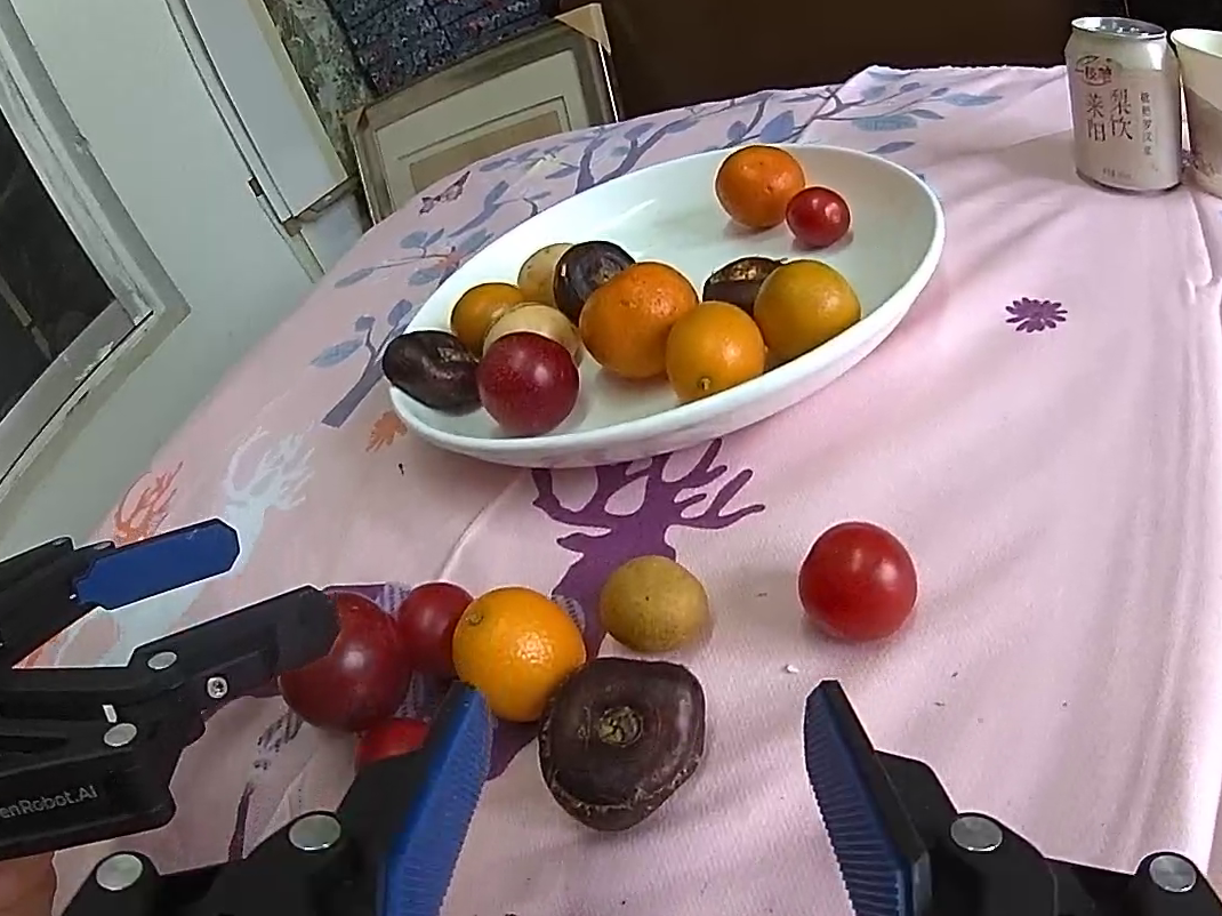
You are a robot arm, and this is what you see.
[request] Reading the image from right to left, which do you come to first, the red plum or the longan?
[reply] the longan
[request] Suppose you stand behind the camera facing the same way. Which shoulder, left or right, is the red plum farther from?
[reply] right
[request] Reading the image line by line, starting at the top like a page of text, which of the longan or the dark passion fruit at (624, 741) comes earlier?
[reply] the longan
